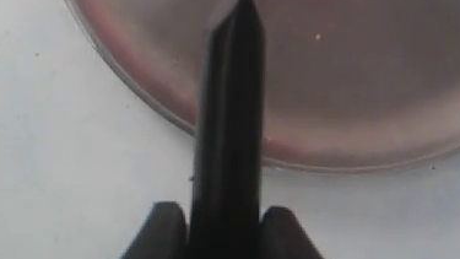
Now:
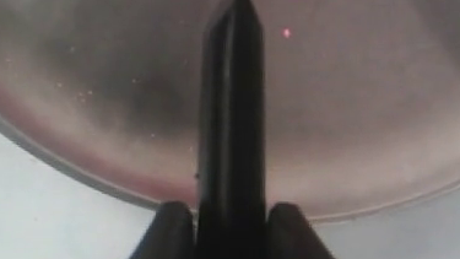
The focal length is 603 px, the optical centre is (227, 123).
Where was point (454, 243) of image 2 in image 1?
[445, 213]
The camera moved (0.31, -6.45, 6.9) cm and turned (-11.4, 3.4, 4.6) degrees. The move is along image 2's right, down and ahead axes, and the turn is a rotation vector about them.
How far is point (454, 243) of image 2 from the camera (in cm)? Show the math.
Same point in image 1: (445, 213)
Lens distortion: small
Without the rotation = (445, 213) rotated by (11.4, -3.4, -4.6) degrees = (405, 76)
Parallax in y = 76 - 243 = -167 px
Pixels from centre = 76 - 123 = -47 px
Depth = (focal length * move down - pixels from centre * move ahead) / parallax = (603 * (-6.45) - (-47) * 6.9) / (-167) = (-3889.35 - (-324.3)) / (-167) = -3565.05 / (-167) = 21.3 cm
